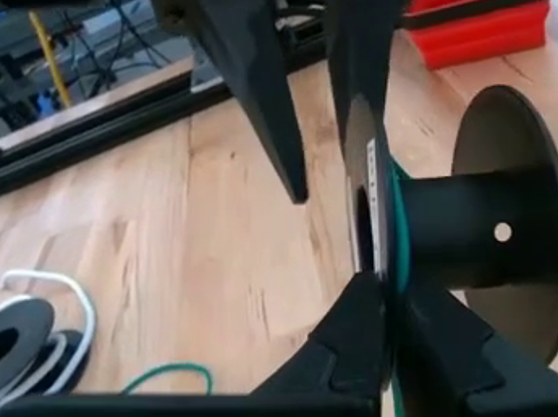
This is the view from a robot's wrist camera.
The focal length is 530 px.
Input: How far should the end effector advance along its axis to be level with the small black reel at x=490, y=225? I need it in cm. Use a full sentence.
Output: To be level with the small black reel at x=490, y=225, the gripper must still advance 1.1 centimeters.
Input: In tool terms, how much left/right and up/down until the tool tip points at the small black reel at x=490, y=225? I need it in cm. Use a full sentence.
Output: To center the small black reel at x=490, y=225 on the tool axis, the gripper moves 2.3 centimeters to the right and 1.1 centimeters up.
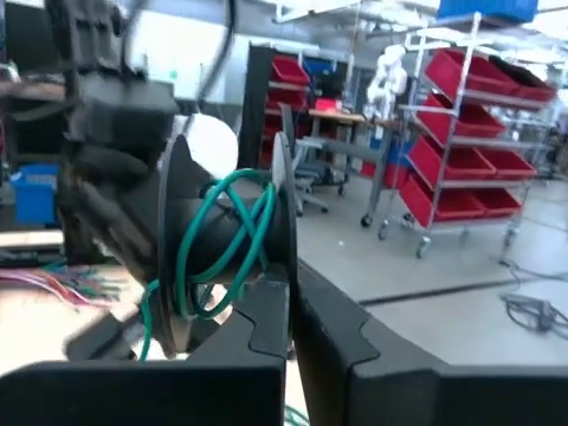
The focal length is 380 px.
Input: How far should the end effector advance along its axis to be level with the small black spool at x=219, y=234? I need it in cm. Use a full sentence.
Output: To be level with the small black spool at x=219, y=234, the gripper must still advance 0.8 centimeters.
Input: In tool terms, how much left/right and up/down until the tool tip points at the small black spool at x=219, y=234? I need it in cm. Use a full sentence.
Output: To center the small black spool at x=219, y=234 on the tool axis, the gripper moves 2.1 centimeters to the left and 1.0 centimeters up.
